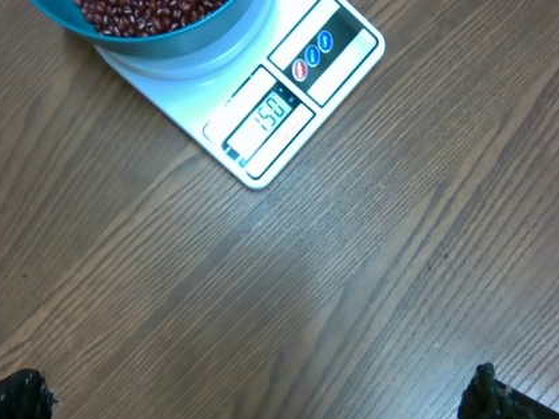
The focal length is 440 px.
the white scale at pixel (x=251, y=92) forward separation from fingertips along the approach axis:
26.6 cm
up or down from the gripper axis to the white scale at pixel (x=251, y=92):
up
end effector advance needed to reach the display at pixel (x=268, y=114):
26.0 cm
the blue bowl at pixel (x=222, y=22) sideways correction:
2.4 cm to the left
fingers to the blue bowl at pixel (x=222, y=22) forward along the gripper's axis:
23.4 cm
